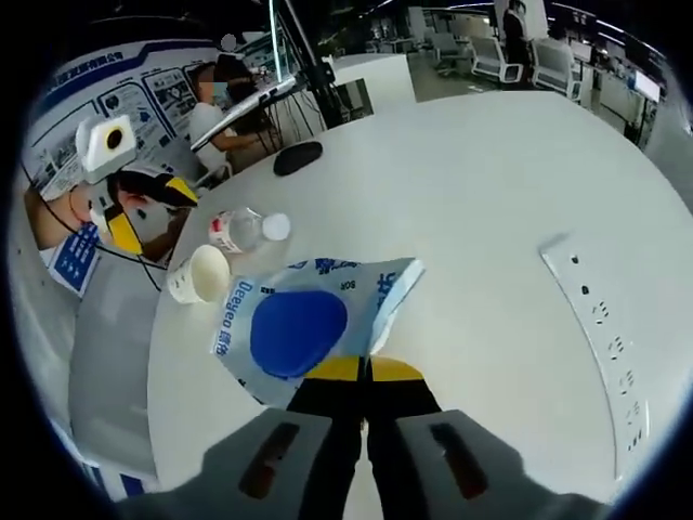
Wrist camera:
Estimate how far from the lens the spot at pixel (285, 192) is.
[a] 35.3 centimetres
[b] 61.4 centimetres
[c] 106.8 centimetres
[a]
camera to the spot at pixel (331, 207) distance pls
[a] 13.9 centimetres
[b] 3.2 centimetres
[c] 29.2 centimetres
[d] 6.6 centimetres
[c]
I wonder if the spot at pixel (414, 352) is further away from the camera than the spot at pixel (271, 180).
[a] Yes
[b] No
[b]
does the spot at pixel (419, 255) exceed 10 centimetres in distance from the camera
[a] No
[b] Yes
[b]
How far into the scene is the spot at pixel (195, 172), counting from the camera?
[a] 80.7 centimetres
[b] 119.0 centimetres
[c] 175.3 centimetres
[b]
